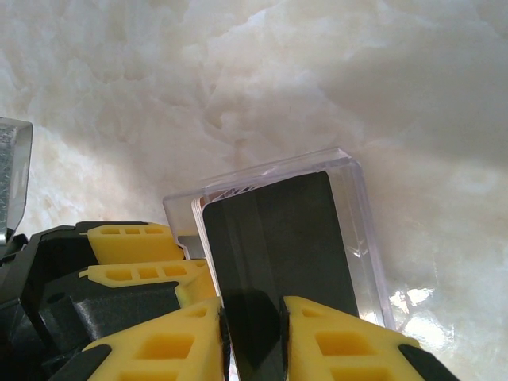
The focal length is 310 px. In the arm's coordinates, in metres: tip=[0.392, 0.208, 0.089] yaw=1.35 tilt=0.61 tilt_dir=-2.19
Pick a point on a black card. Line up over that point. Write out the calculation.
Black card: pixel (278, 238)
Spot straight below the gripper: (256, 311)
Gap right in the picture ≈ -0.001 m
Gap up in the picture ≈ 0.018 m
Picture right, in the arm's axes = (cos(yaw), sin(yaw)) = (cos(1.35), sin(1.35)) = (0.219, 0.976)
Picture up, in the arm's axes = (-sin(yaw), cos(yaw)) = (-0.976, 0.219)
Move = gap right · picture right + gap up · picture up = -0.001 · (0.219, 0.976) + 0.018 · (-0.976, 0.219) = (-0.018, 0.003) m
Target = tip + move = (0.392, 0.208) + (-0.018, 0.003) = (0.374, 0.211) m
Distance to move = √((-0.018)² + 0.003²) = 0.018 m
Already lined up (within 0.02 m)? 0.018 < 0.02, so yes
